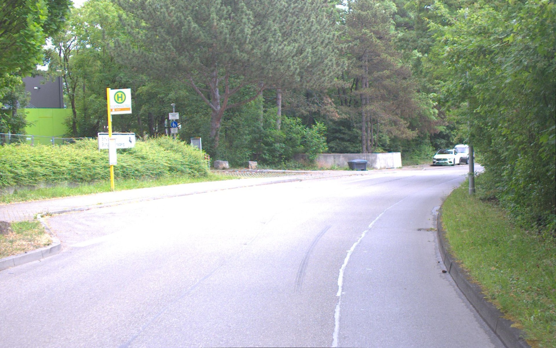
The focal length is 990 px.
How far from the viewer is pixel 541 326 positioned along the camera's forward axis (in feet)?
25.3

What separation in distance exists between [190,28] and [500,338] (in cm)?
4969

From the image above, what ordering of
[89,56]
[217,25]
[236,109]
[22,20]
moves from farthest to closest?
[89,56]
[236,109]
[217,25]
[22,20]

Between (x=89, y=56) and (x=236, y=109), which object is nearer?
(x=236, y=109)

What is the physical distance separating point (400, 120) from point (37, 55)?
5837 centimetres

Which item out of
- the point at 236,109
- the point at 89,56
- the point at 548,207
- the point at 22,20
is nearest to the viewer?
the point at 22,20

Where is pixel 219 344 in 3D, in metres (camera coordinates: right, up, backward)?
(-0.46, -1.39, -7.98)

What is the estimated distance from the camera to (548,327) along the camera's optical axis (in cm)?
771

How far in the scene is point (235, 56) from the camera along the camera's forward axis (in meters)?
52.6

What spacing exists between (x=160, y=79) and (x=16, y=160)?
27.7 metres

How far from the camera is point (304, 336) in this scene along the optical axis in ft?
27.5

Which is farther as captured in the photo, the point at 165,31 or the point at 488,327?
the point at 165,31

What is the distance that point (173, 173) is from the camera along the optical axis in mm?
40161

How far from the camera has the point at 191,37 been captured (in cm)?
5320

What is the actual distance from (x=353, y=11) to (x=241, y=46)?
64.3 ft

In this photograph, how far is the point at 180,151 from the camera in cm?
4254

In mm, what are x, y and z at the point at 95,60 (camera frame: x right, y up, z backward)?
(-13304, 8081, -73192)

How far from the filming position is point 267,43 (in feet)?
177

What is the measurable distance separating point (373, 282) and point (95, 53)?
64.8 metres

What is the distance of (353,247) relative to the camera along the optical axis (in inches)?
621

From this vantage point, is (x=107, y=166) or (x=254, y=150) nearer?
(x=107, y=166)

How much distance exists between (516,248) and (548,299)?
3.36m

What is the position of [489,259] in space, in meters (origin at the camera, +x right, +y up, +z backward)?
(2.55, -1.06, -11.87)
